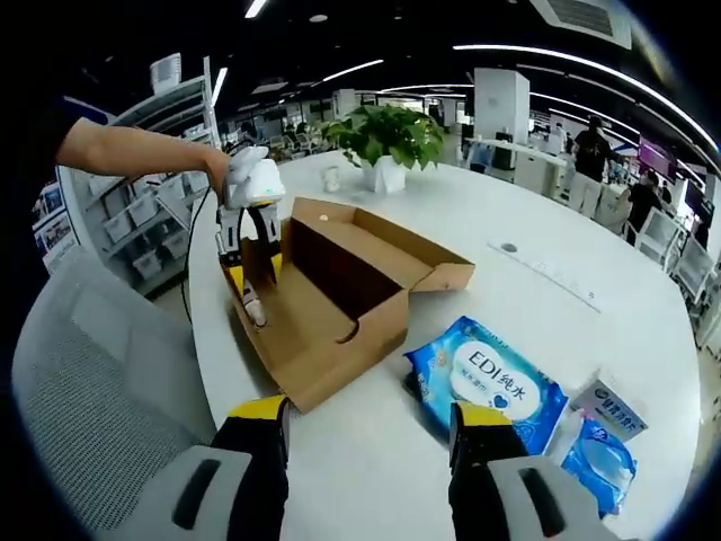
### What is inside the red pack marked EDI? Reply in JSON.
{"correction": "The pack marked EDI is blue, not red", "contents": "not visible, as the pack is closed"}

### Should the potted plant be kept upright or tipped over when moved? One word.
Upright

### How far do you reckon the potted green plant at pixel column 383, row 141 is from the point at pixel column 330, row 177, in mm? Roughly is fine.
Looks like 246 mm.

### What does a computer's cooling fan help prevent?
Overheating

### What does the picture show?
A gripper's view of a white table in an open office, with an open cardboard box, blue packs and a potted plant, while a person's hand holds another gripper in the box.

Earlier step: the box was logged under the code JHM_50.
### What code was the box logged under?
JHM_50

